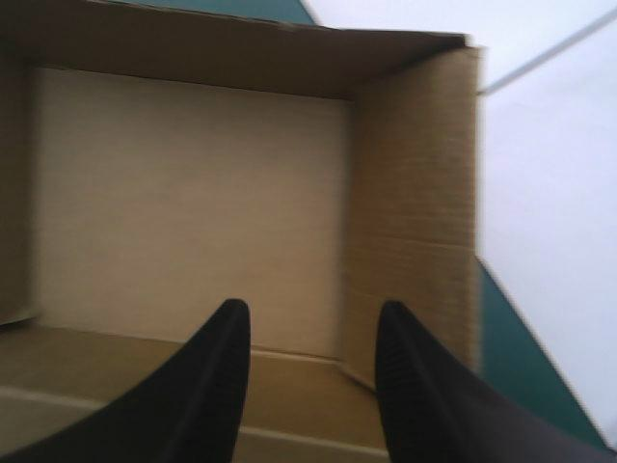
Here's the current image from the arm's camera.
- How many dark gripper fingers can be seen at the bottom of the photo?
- Two
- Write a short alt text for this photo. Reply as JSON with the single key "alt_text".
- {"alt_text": "View from above into an empty brown cardboard box, with black gripper fingers at the bottom edge and white and teal surfaces to the right."}
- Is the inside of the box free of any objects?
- Yes, it's empty.
- What depth would a depth sensor at the camera report for the tray floor at column 193, row 193 in cm? No need to be exact.
- About 33 centimetres from the camera.
- In this picture, how far from the camera is the spot at column 41, row 68 in cm? No need to be exact.
- Approximately 33 centimetres.
